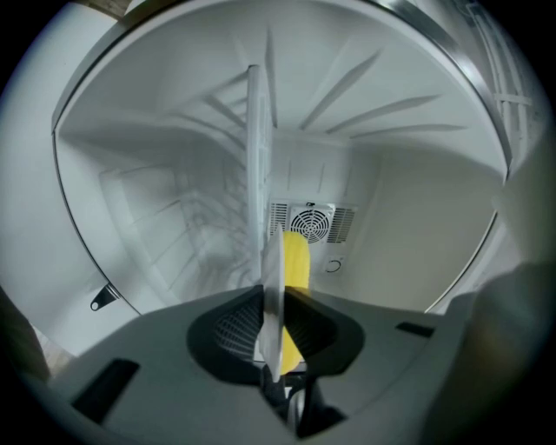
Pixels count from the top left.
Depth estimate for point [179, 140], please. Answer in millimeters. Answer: That's 165 millimeters.
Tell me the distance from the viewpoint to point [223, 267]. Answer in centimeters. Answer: Around 33.2 centimeters.
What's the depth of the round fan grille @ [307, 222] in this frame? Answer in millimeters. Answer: It's roughly 260 millimeters from the lens.
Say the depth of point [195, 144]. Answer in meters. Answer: About 0.189 meters from the camera.
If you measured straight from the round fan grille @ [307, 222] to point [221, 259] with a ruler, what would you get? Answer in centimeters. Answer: I get 23.5 centimeters.
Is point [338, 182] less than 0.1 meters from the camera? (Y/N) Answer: N
